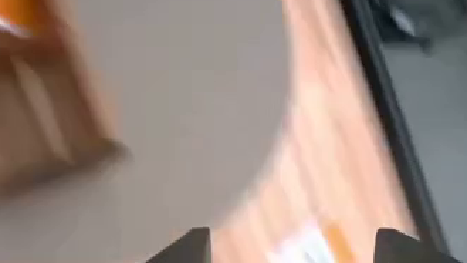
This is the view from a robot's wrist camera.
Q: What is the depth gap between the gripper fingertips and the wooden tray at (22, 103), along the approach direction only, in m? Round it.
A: 0.19 metres.
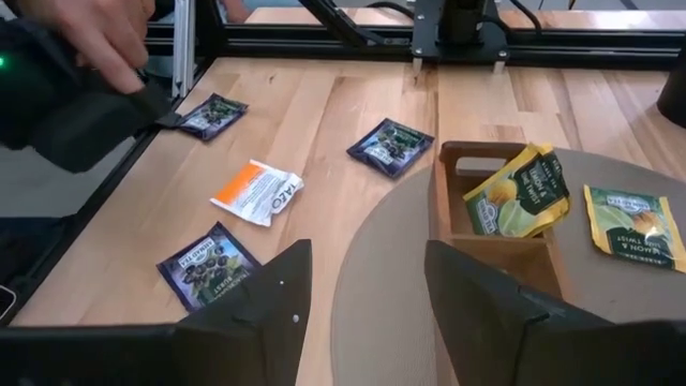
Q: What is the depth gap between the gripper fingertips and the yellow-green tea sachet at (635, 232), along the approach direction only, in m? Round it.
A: 0.16 metres.
